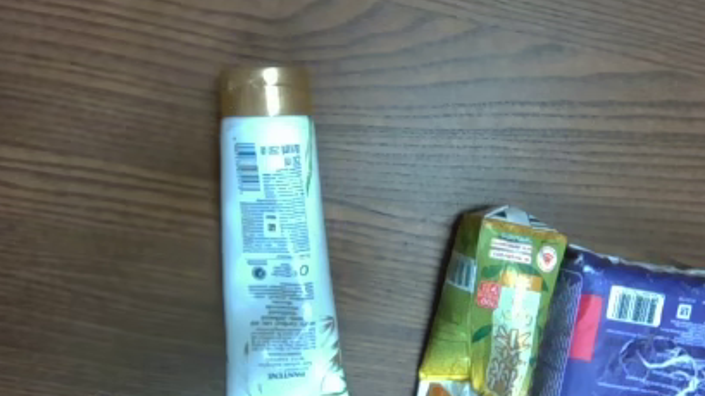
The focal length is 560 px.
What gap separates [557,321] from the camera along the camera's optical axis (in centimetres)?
30.9

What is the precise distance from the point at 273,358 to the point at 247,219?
82 millimetres

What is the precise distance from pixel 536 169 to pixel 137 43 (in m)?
0.249

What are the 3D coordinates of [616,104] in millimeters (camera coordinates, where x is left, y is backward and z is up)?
(-170, -352, 61)

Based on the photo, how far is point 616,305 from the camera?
29.7 centimetres

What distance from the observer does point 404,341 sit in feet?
1.139

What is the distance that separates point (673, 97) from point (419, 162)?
0.174 metres

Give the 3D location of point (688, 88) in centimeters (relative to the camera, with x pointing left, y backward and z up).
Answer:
(-22.1, -35.4, 7.2)

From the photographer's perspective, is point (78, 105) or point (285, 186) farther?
point (78, 105)

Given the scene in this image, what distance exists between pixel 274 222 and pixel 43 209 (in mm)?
138

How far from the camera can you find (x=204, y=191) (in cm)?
33.9

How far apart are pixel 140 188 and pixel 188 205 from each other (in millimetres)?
29

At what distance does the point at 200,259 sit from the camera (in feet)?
1.114

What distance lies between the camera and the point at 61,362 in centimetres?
33.7

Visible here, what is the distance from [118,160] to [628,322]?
305mm

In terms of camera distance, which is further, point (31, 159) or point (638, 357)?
point (31, 159)

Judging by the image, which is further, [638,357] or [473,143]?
[473,143]

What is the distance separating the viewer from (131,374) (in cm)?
33.9

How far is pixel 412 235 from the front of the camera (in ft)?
1.136

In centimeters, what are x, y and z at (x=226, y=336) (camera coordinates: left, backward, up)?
(7.5, -34.0, -8.4)

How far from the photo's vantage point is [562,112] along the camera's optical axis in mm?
350
